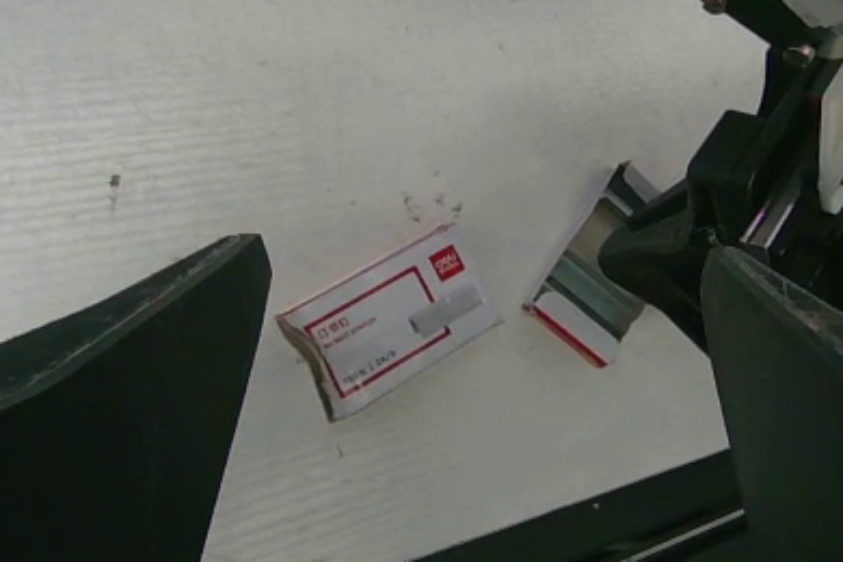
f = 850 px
Q1. Planning a pinch grasp on the sleeve: how wide is it? Tell me briefly.
A1. The sleeve is approximately 38 mm in width.

Q2. How far would I have to move to get from the sleeve seen at [390, 323] to the tray seen at [580, 292] in a straight line? Use a full sentence.
A2. The 3D distance between the sleeve and the tray comes to 74 mm.

Q3. How much does the sleeve measure along its longest side? Tell me briefly.
A3. The maximum extent of the sleeve is roughly 63 mm.

Q4. Report the depth value at the sleeve. Use a full sentence.
A4. Seen from the camera, the sleeve lies at a depth of 283 mm.

